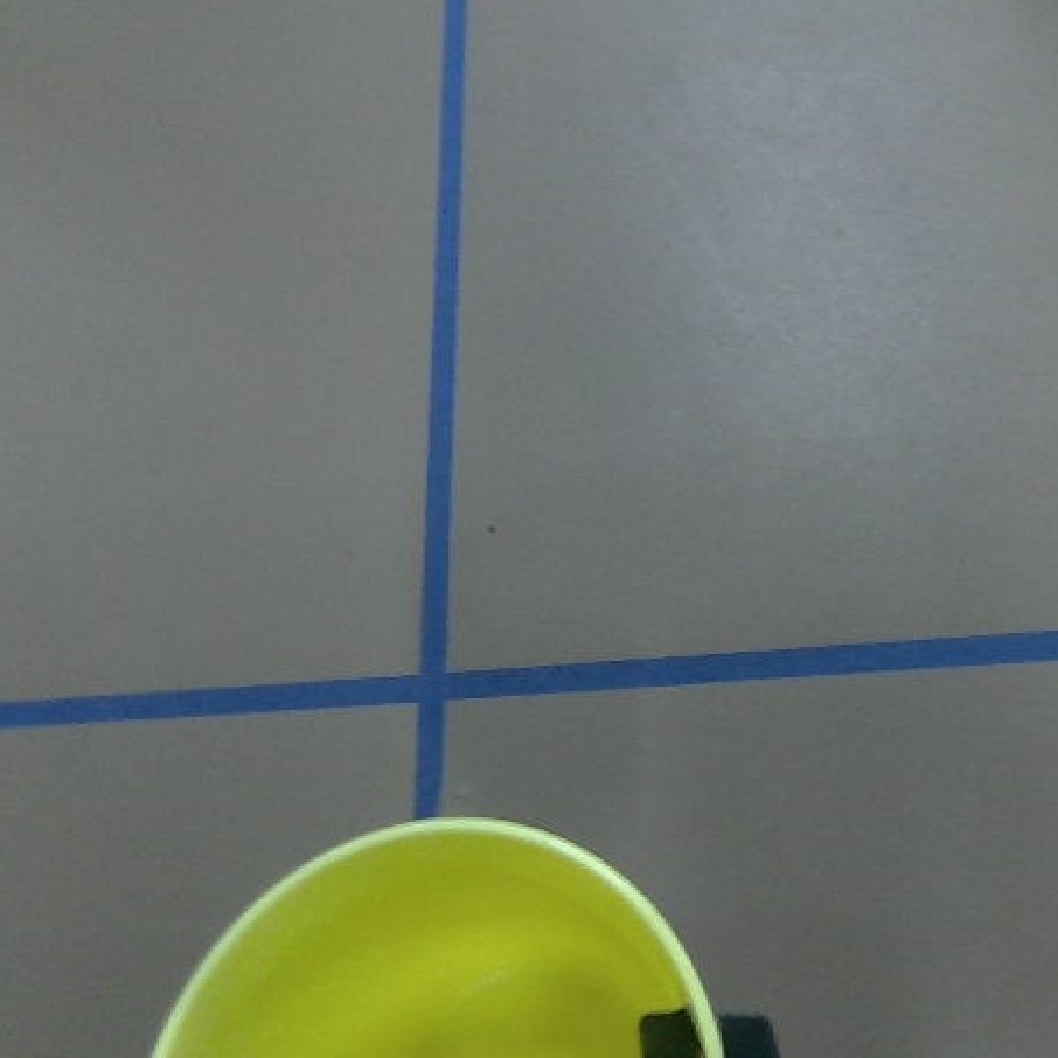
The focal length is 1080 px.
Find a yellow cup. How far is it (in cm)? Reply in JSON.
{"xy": [430, 940], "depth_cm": 20.3}
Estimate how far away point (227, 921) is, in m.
0.37
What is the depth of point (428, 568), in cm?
39.9
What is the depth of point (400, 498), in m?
0.41
